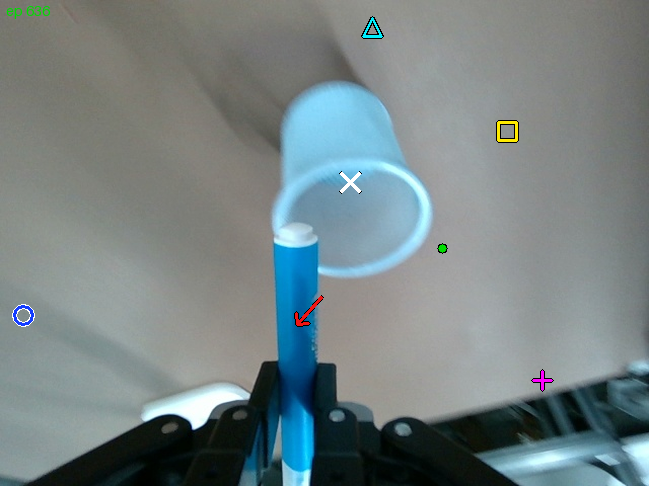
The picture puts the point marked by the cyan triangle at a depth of 239 mm.
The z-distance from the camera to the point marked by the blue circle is 408 mm.
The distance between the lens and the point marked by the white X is 309 mm.
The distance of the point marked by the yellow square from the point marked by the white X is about 126 mm.
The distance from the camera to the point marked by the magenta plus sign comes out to 647 mm.
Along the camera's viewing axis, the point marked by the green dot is 390 mm out.
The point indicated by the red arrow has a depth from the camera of 133 mm.
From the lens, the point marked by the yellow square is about 299 mm away.
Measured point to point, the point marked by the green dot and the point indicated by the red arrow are 286 mm apart.
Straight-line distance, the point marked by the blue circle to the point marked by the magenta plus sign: 734 mm.
